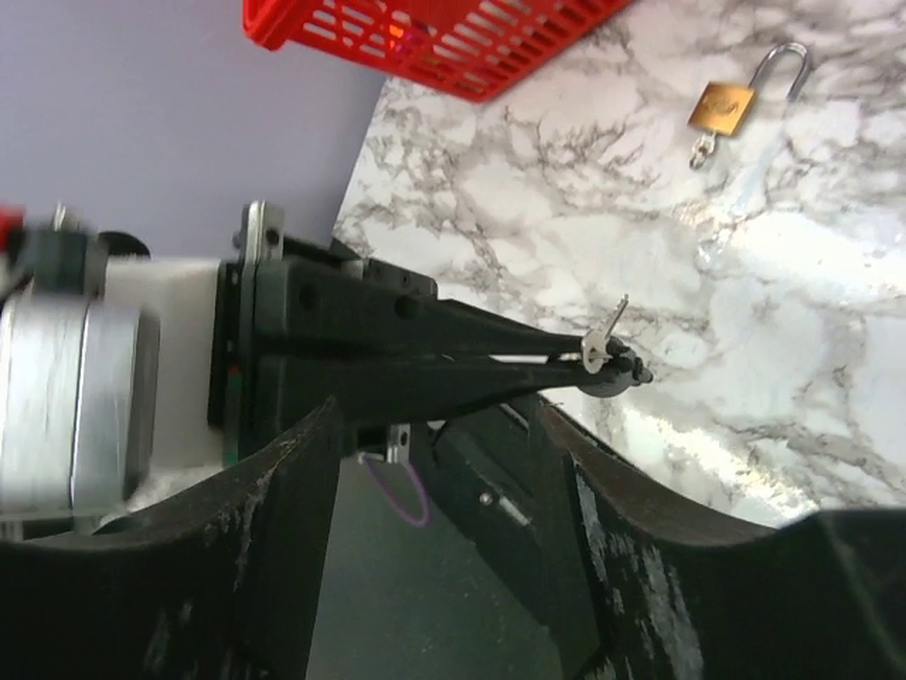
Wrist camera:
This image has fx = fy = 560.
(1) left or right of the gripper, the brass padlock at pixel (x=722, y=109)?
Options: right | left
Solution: right
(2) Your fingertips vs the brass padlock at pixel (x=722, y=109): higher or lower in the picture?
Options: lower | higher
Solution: lower
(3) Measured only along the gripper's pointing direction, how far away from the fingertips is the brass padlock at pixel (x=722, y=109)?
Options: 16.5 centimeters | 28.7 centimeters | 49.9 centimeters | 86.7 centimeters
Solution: 28.7 centimeters
